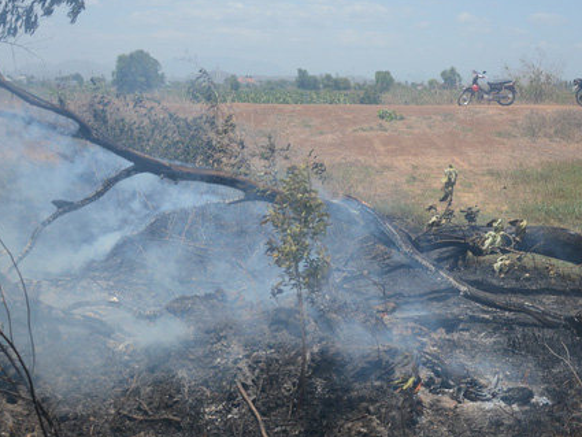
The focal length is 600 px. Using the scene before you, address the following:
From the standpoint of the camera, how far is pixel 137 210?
738 centimetres

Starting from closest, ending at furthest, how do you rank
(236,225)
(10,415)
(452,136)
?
(10,415) < (236,225) < (452,136)

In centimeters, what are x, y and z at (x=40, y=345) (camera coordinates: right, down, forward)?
(-183, 93, 482)

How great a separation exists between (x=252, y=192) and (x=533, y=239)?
9.55 ft

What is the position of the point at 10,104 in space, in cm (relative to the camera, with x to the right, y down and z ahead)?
(-400, -166, 914)

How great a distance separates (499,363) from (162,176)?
3.52m

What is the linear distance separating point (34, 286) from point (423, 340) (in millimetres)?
3401

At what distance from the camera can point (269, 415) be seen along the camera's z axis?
406 centimetres

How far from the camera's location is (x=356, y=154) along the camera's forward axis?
49.8ft

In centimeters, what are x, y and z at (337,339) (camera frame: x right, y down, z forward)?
(38, 97, 489)

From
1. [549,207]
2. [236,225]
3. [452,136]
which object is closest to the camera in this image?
[236,225]

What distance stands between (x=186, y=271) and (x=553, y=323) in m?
3.67

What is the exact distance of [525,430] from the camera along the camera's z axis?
3.76 meters

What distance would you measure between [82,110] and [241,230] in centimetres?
455

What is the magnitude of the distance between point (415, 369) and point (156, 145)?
612cm

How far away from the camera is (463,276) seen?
6.43 m

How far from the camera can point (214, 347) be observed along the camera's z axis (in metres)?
4.90

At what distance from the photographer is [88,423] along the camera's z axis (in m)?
4.00

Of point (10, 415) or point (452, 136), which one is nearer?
point (10, 415)

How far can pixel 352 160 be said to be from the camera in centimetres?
1451

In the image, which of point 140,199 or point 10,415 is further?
point 140,199

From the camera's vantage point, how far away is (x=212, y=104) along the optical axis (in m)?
9.35

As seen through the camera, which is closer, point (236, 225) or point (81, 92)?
point (236, 225)
